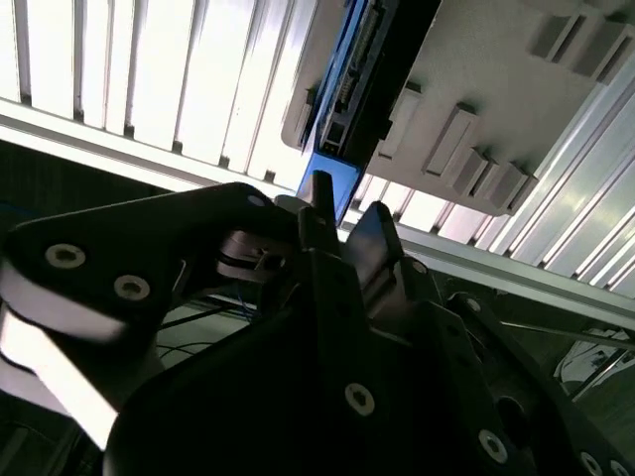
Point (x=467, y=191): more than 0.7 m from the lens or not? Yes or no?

No

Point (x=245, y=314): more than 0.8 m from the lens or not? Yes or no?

Yes

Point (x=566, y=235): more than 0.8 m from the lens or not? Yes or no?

No

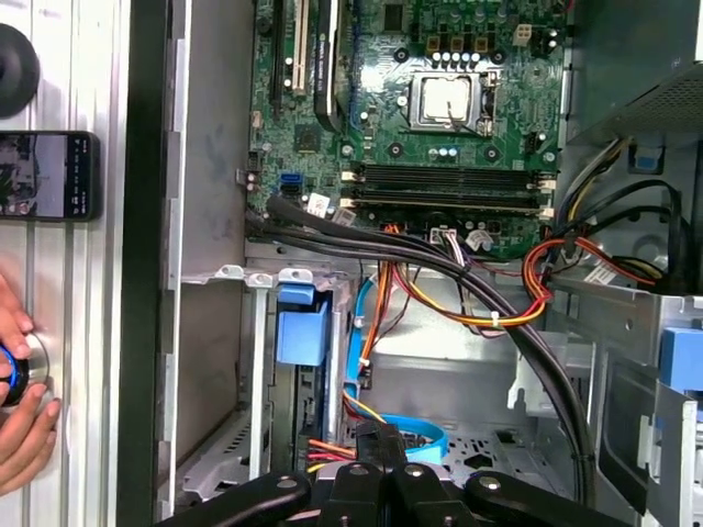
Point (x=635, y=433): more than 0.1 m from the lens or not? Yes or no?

Yes

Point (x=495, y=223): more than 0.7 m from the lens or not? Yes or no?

No

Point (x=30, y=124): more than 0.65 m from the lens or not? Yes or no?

No

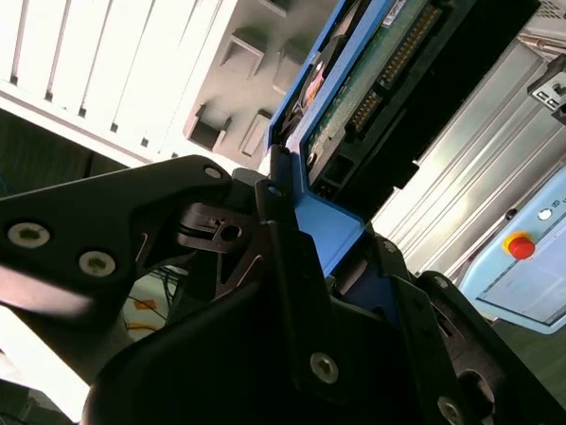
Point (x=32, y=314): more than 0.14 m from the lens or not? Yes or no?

No

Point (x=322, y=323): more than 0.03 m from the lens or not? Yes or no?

Yes

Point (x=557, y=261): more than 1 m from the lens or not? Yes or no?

No

